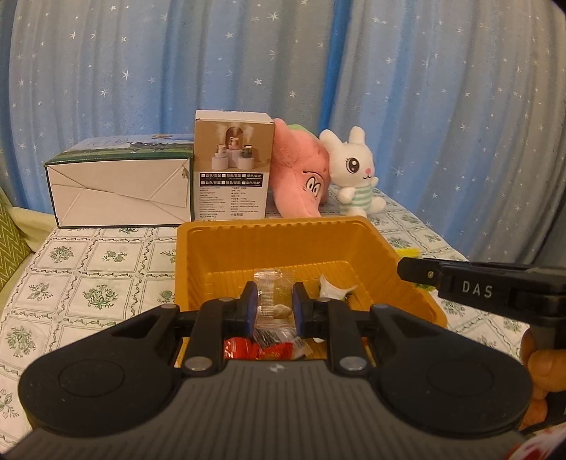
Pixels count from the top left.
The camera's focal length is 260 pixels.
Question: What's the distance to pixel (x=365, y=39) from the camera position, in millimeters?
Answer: Depth: 523 mm.

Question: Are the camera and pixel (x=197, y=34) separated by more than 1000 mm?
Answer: No

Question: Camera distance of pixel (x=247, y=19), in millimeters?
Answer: Around 545 mm.

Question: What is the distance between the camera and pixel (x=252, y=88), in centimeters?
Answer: 64.2 cm or so.

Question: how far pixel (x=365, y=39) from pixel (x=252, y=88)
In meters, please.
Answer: I get 0.331 m.

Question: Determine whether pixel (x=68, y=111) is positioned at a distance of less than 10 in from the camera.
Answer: No

